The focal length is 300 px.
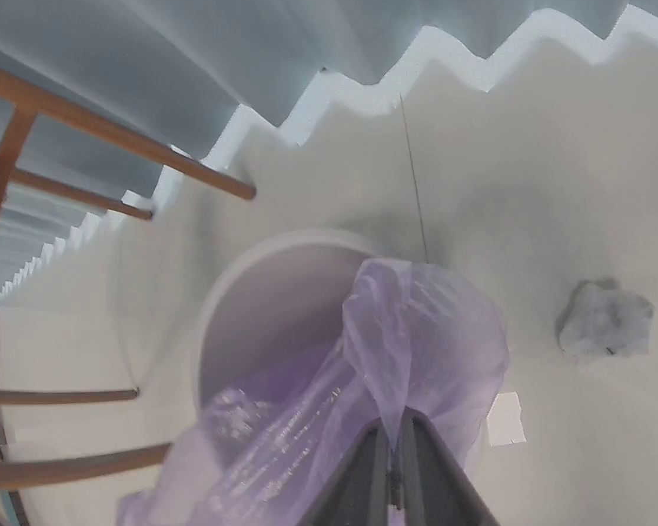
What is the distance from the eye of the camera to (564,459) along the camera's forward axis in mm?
268

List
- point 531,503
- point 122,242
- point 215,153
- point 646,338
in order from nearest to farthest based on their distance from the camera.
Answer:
point 646,338 < point 531,503 < point 215,153 < point 122,242

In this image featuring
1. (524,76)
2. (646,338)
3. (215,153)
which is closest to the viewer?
(646,338)

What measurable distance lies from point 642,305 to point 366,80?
500 millimetres

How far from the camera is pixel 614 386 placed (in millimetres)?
258

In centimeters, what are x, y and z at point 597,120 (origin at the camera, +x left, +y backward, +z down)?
(-38.3, -31.3, -21.8)

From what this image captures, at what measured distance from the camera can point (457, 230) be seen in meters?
0.39

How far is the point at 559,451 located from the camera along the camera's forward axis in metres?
0.27

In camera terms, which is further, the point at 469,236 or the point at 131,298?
the point at 131,298

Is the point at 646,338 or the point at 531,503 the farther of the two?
the point at 531,503

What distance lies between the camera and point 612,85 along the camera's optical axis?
0.30 metres

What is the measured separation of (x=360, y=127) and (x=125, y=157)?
1.659 feet

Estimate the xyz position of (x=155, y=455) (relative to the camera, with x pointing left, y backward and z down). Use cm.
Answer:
(24.8, -35.8, 25.3)

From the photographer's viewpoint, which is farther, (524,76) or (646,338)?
(524,76)

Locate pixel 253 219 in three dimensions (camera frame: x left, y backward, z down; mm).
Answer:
(134, -549, -76)

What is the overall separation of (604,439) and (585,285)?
0.681 ft

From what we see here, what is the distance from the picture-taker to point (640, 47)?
0.28 m

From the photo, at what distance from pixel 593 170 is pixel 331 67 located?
45.6cm

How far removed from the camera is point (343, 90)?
504mm

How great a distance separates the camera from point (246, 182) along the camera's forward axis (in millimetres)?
572

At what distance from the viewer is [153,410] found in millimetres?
653

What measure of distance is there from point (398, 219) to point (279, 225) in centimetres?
20.4

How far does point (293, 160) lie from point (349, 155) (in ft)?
0.35
